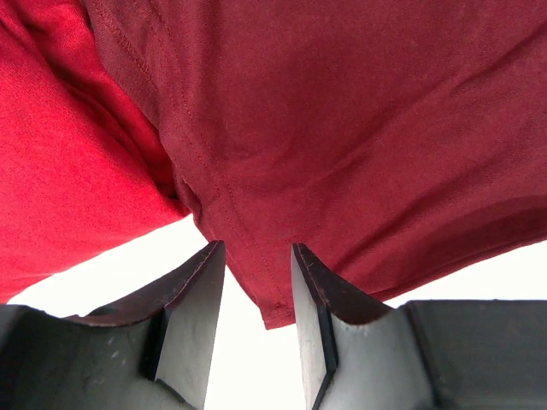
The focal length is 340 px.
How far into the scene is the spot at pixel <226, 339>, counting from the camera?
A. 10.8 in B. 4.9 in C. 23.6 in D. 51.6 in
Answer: A
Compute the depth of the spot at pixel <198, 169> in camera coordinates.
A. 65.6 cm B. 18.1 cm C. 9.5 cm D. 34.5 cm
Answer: B
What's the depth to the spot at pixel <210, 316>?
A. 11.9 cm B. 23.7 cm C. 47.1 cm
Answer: A
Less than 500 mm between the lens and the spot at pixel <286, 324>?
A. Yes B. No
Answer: A
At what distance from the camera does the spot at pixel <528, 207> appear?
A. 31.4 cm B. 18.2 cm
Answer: B
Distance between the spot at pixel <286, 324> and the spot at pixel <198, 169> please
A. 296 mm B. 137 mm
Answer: B
